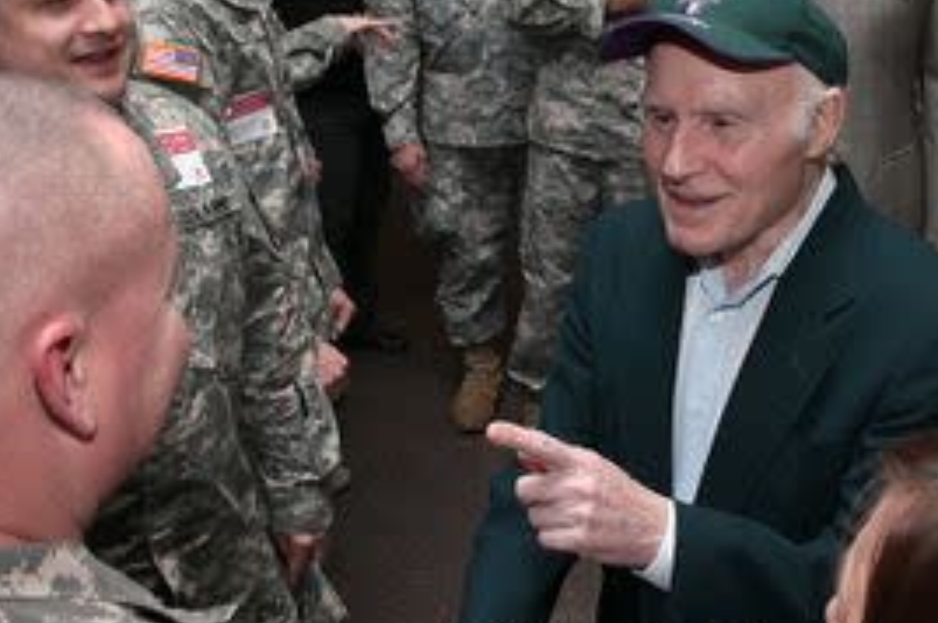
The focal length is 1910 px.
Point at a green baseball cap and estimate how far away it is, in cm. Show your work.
Pixel: (740, 26)
Endpoints: (610, 26), (841, 33)
Apparent size = √((841 − 610)² + (33 − 26)²) = 231 px
Actual size ≈ 23.1 cm
Depth = focal length × actual size ÷ apparent size = 1910 × 23.1 ÷ 231 = 191.0 cm
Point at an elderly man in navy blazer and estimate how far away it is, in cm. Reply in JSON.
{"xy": [715, 435], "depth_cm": 188.9}
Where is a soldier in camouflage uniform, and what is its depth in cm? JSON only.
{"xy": [229, 292], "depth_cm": 239.9}
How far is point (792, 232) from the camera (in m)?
1.913
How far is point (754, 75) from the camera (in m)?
1.893
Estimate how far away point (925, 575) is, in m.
1.114
